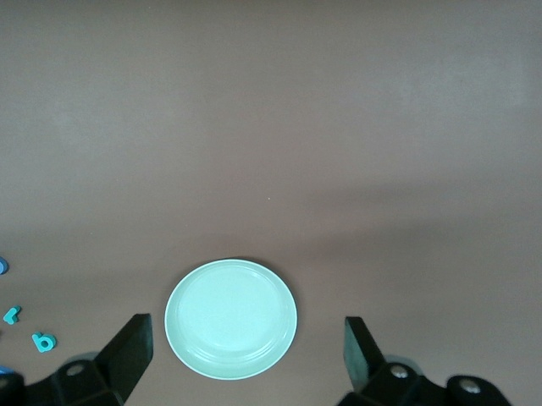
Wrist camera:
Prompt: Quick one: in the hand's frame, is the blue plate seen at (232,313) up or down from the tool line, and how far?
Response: 15.1 cm down

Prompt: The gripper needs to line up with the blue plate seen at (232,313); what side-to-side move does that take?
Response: 4.9 cm left

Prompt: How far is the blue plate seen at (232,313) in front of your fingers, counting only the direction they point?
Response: 33.3 cm

